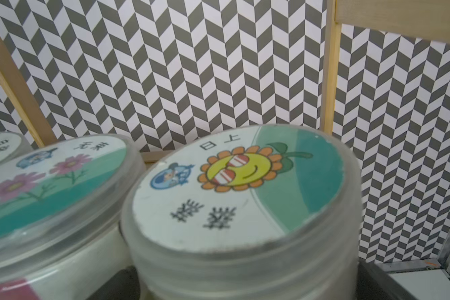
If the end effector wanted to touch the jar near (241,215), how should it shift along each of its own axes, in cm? right 0.3 / up 4.1 / back 1.1
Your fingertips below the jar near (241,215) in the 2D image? yes
